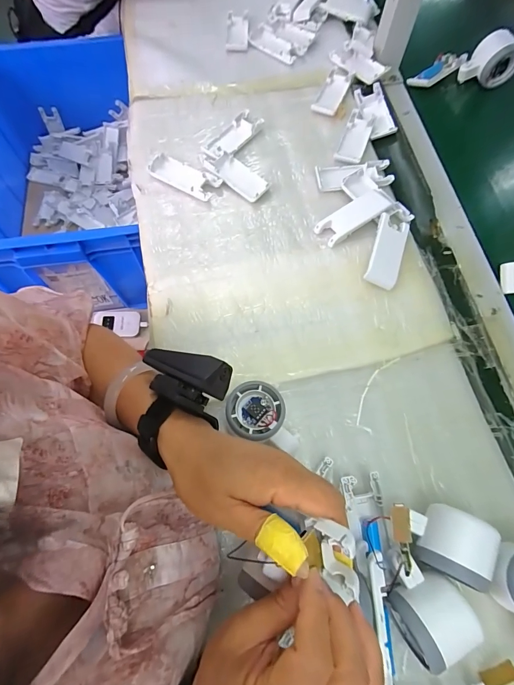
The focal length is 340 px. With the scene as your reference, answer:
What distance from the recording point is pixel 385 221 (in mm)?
461

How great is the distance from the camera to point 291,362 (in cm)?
39.7

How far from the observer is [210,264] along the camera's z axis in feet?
1.476

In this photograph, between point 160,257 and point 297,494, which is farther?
point 160,257

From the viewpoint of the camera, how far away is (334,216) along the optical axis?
1.546 feet

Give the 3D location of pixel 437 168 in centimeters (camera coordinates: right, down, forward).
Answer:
(26.6, -25.5, 52.7)

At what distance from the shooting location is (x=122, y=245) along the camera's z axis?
55.0cm

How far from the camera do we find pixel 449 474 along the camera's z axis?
0.359 meters

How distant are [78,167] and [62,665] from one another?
0.957 meters

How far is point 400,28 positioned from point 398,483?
0.679 meters

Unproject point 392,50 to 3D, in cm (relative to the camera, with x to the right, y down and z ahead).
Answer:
(22.0, -47.3, 58.7)

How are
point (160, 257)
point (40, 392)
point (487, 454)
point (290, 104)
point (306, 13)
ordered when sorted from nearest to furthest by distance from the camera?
1. point (40, 392)
2. point (487, 454)
3. point (160, 257)
4. point (290, 104)
5. point (306, 13)

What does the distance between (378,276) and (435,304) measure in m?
0.080

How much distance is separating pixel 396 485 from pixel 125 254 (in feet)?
1.707

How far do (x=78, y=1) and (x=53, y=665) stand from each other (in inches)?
43.70

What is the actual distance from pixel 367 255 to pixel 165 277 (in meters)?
0.259

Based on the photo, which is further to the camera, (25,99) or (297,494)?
(25,99)

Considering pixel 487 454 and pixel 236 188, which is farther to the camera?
pixel 236 188

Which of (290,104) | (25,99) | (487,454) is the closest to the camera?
(487,454)

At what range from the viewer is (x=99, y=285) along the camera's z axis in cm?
63.9

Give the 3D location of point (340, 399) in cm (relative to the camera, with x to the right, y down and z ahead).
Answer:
(9.4, 6.6, 38.8)

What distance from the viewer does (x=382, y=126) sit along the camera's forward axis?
0.544 m

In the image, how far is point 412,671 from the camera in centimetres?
29.0
